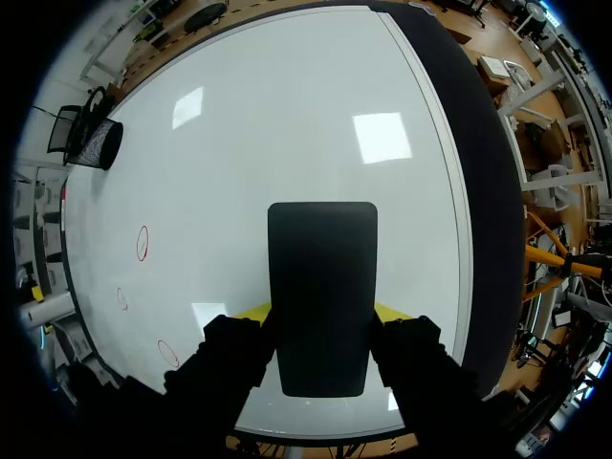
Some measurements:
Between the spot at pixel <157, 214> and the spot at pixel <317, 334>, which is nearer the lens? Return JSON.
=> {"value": "spot at pixel <317, 334>"}
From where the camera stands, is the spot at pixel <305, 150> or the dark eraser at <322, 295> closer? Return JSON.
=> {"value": "dark eraser at <322, 295>"}
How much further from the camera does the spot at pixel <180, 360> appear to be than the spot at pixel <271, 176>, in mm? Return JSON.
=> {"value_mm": 24}
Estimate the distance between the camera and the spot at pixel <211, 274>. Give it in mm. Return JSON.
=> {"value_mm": 165}
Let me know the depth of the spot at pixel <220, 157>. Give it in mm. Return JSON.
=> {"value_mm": 159}
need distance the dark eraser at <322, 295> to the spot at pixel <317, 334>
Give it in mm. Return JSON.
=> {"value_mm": 21}
